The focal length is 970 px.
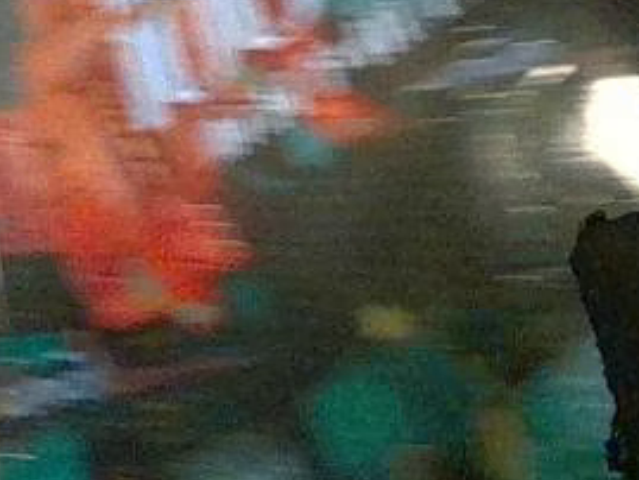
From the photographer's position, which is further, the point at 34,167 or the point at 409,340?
the point at 34,167

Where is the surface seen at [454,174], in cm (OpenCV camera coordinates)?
(1.9, -1.0, 14.2)

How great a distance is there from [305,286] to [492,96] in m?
0.040

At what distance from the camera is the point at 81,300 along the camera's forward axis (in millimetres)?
174

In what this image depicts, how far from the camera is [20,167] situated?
18.9 cm

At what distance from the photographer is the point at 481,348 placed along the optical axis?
5.29 inches

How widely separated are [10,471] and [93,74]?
0.250 ft

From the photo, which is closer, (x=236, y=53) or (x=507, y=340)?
(x=507, y=340)

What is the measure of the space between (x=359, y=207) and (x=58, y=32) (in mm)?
85

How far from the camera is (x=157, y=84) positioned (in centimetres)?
17.6

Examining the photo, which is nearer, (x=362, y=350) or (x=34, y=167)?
(x=362, y=350)

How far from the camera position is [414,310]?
141 mm

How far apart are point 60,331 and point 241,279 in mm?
40

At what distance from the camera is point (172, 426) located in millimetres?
158

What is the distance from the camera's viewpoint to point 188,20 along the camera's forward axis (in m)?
0.176

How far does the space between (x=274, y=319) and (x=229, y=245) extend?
16 millimetres

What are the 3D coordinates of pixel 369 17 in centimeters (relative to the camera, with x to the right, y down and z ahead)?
(0.8, -3.6, 15.5)

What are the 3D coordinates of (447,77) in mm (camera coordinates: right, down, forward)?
(19, -25, 147)

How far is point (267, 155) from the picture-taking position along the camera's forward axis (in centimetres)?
16.0

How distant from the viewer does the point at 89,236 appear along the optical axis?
176 mm

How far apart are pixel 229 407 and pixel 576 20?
0.078 metres
